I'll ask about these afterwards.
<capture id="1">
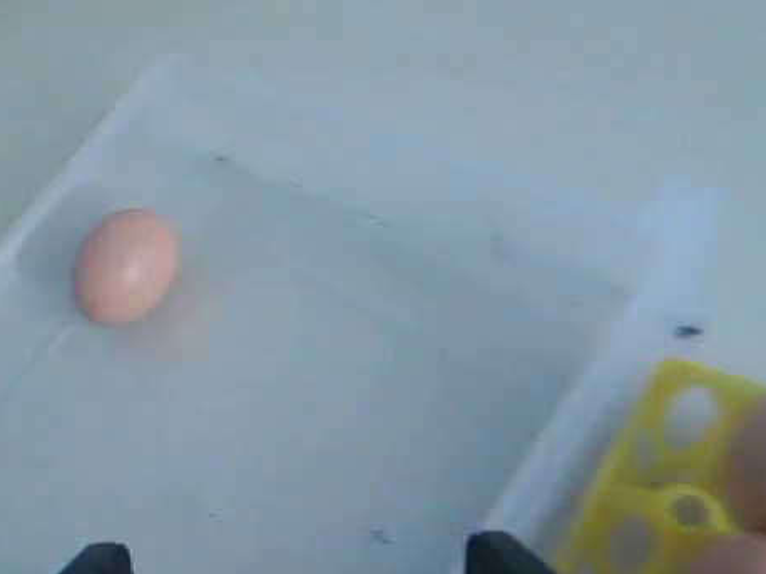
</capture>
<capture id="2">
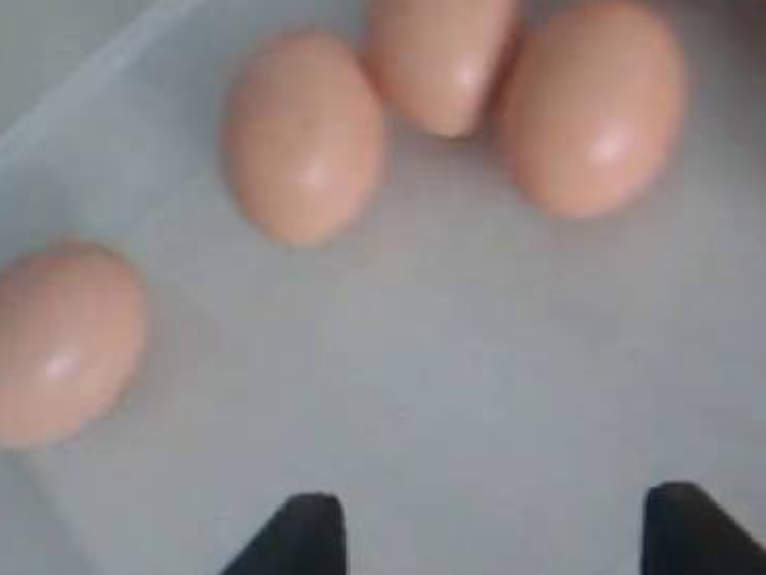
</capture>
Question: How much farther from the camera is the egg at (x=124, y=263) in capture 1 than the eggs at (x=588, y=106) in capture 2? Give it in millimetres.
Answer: 106 mm

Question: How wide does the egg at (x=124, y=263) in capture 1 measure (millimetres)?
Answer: 44 mm

